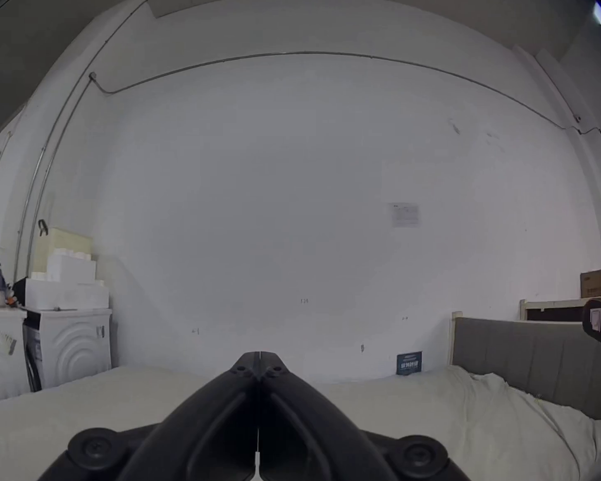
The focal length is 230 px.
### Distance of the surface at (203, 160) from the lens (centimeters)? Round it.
Roughly 149 centimeters.

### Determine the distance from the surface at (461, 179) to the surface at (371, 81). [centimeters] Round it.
approx 112 centimeters

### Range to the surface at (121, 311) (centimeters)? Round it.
I'd say 121 centimeters.

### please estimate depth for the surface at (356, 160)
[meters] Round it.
1.51 meters from the camera.

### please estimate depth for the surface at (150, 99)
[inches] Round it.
Somewhere near 66 inches.

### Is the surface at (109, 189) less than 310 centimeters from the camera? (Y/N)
Y

